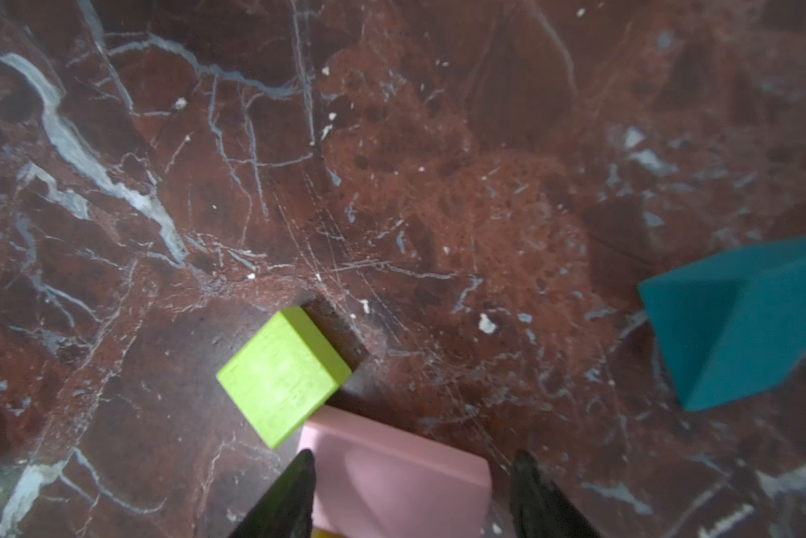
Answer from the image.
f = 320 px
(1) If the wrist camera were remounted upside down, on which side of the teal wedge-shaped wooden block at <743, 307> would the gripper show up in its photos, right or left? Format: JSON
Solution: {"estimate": "right"}
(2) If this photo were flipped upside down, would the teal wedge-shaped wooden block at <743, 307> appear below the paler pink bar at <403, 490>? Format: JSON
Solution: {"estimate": "yes"}
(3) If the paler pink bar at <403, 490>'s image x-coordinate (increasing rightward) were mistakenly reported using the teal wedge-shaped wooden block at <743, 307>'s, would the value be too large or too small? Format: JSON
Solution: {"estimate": "too large"}
